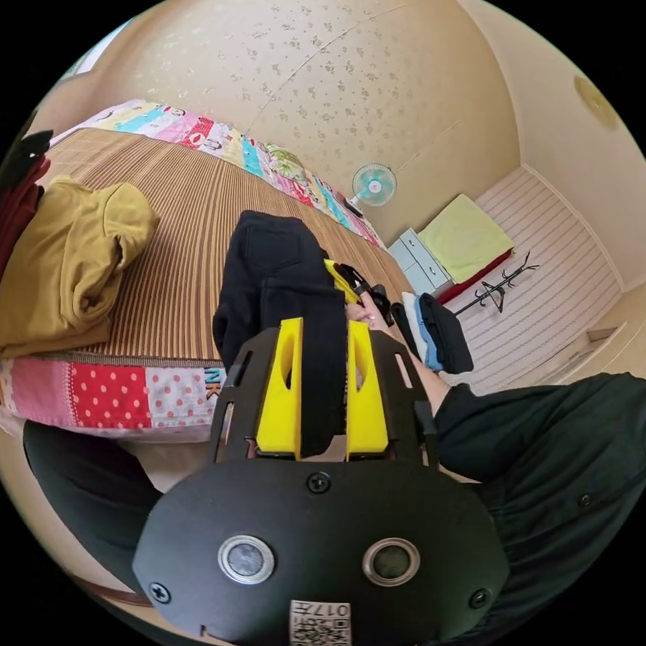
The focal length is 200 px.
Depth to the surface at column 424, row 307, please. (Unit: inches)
48.7 inches
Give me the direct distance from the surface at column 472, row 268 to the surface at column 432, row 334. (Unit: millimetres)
2654 millimetres
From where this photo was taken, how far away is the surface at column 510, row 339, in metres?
2.580 metres
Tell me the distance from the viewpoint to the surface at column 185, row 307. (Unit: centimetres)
45.1 centimetres
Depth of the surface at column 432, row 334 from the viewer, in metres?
1.189 metres
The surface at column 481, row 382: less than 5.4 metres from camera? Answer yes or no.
Yes
